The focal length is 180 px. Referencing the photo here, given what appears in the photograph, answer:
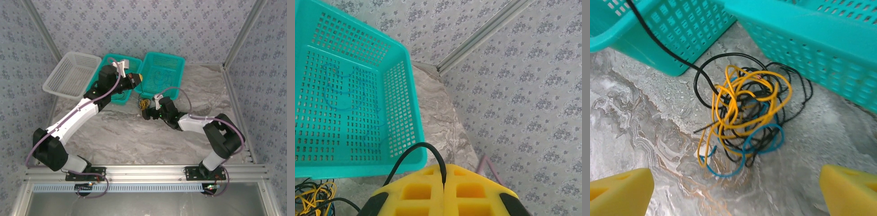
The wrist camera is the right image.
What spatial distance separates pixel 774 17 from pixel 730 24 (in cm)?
17.5

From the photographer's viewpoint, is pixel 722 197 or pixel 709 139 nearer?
pixel 722 197

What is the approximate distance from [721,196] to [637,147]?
0.12m

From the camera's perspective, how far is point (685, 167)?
182mm

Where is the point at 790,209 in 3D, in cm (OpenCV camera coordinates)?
(4.5, 8.0, 13.8)

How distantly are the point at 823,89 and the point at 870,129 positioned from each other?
0.05 meters

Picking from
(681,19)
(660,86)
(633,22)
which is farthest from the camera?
(660,86)

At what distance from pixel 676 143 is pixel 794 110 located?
0.13 m

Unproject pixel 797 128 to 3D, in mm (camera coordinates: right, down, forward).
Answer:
(60, 19, 163)

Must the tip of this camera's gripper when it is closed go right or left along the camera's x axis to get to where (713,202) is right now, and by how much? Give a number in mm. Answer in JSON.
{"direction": "left", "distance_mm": 20}

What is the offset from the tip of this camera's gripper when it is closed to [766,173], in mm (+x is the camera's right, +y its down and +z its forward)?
(28, 22, 62)

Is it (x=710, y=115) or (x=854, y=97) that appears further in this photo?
(x=710, y=115)

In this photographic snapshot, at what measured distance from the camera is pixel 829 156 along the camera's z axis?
0.477 feet

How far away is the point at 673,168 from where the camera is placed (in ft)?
0.61

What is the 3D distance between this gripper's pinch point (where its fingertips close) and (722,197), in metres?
0.08

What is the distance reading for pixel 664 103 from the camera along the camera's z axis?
0.23 metres

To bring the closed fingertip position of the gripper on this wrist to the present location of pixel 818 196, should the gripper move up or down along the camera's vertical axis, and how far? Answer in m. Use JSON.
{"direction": "down", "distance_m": 0.034}

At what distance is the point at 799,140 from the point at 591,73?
37.3 cm

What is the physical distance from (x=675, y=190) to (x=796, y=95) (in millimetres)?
155

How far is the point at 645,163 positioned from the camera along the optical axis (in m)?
0.20

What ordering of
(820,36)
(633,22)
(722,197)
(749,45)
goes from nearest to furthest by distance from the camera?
1. (820,36)
2. (633,22)
3. (722,197)
4. (749,45)

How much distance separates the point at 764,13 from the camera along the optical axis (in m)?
0.09

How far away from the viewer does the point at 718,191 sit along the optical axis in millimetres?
162

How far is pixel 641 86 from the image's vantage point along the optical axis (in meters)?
0.26

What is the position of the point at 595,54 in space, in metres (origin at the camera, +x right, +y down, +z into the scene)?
(-0.276, -0.105, 0.345)

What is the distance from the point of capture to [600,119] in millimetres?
258

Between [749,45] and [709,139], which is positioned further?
[749,45]
